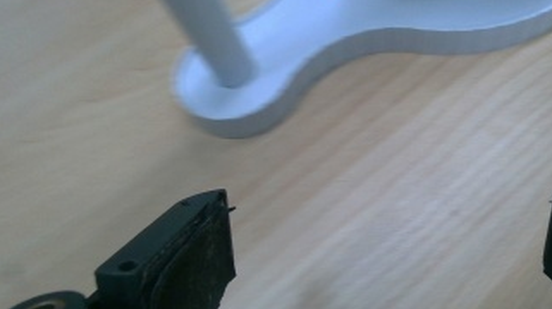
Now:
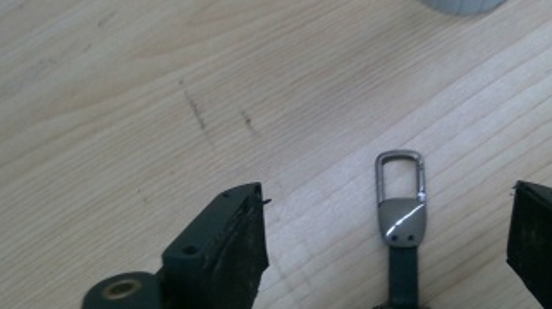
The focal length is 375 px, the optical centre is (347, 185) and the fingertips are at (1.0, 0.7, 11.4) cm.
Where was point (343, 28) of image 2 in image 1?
[127, 164]
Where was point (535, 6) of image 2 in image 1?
[314, 120]
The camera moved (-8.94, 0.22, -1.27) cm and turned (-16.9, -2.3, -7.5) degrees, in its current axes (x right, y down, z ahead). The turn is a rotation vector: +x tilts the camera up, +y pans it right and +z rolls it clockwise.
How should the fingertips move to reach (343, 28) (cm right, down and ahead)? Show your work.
Same point in image 1: (127, 164)
Lens distortion: small
Corrected for the turn = (127, 164) rotated by (16.9, 2.3, 7.5) degrees = (144, 20)
Shift in x = 144 - 343 = -199 px
Pixels from centre = 144 - 347 = -203 px
Depth = (focal length × move right - pixels from centre × move ahead) / shift = (375 × (-8.94) - (-203) × (-1.27)) / (-199) = (-3352.5 - 257.81) / (-199) = -3610.31 / (-199) = 18.1 cm
Right of the camera = (x - centre x) × depth / focal length = (343 - 347) × 18.1 / 375 = -0.2 cm
Down from the camera = (y - centre y) × depth / focal length = (28 - 185) × 18.1 / 375 = -7.6 cm
Offset = (right, down, depth) - fingertips = (-0.2, -7.6, 18.1) - (1.0, 0.7, 11.4) = (-1.2, -8.3, 6.7) cm
Would closing now pinch that exact spot? no
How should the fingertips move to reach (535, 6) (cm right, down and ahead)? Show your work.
Same point in image 1: (314, 120)
Lens distortion: small
Corrected for the turn = (314, 120) rotated by (16.9, 2.3, 7.5) degrees = (344, -7)
Shift in x = 344 - 535 = -191 px
Pixels from centre = 344 - 347 = -3 px
Depth = (focal length × move right - pixels from centre × move ahead) / shift = (375 × (-8.94) - (-3) × (-1.27)) / (-191) = (-3352.5 - 3.81) / (-191) = -3356.31 / (-191) = 17.6 cm
Right of the camera ≈ 9.0 cm
Down from the camera ≈ -8.5 cm
Offset = (right, down, depth) - fingertips = (9.0, -8.5, 17.6) - (1.0, 0.7, 11.4) = (8.0, -9.2, 6.2) cm
Would closing now pinch that exact spot? no
